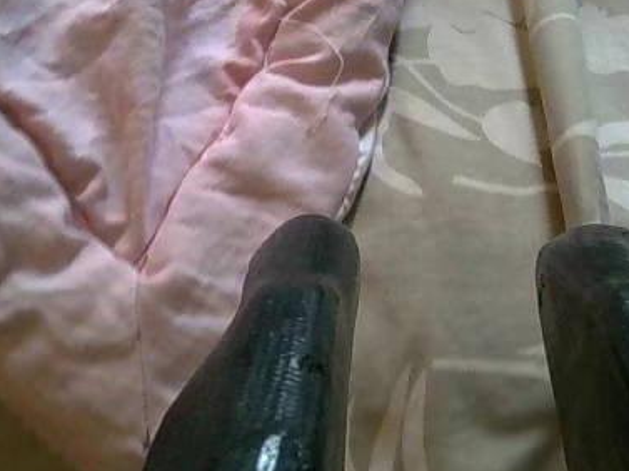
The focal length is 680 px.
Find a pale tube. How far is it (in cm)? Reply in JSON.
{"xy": [549, 20], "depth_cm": 26.8}
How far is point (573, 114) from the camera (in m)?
0.248
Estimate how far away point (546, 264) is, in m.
0.101
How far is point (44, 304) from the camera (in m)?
0.181
